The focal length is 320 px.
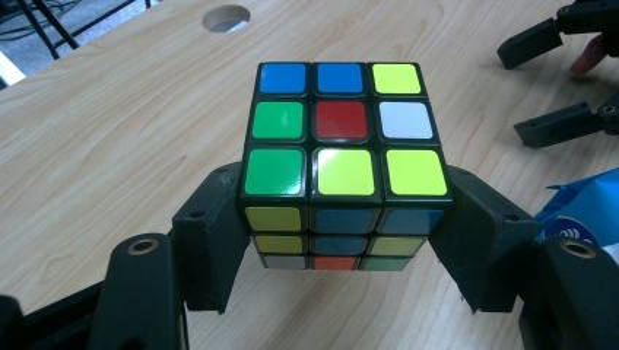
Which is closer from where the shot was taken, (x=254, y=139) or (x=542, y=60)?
(x=254, y=139)

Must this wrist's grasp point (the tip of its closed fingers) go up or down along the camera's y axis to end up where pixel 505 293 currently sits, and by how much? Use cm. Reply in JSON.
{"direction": "down", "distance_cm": 2.0}

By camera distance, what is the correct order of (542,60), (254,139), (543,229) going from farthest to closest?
(542,60) > (543,229) > (254,139)

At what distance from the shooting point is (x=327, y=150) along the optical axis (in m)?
0.09

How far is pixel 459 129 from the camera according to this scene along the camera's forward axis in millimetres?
234

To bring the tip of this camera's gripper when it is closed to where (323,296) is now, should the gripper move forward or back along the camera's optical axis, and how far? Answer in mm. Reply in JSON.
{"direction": "forward", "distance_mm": 61}

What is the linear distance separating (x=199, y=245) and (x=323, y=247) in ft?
0.14

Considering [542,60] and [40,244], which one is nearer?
[40,244]

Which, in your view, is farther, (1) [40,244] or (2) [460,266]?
(1) [40,244]

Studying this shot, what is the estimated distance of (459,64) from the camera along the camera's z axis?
0.890ft

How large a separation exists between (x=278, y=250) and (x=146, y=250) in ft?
0.16

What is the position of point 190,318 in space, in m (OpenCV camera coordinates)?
(-0.065, 0.078, 0.172)

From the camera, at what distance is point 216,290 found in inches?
2.96

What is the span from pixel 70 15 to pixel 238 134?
1.67 metres

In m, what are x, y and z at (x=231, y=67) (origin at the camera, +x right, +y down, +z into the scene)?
(-0.070, -0.096, 0.282)

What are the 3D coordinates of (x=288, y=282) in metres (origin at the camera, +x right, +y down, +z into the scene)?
(-0.012, 0.061, 0.180)

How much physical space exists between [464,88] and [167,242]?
259 millimetres

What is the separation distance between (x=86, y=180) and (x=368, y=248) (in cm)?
21.6

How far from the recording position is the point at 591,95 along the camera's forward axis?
24.6 cm

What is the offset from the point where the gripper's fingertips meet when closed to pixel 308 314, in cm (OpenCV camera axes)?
(-1.0, 6.7, 5.7)

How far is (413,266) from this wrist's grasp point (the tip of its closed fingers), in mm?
96

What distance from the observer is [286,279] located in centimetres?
18.1

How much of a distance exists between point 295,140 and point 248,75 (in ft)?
0.67

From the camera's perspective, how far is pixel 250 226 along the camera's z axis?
92 mm

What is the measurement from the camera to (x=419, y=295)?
0.17 meters

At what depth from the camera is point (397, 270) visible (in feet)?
0.41

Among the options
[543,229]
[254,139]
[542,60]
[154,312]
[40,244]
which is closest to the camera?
[154,312]
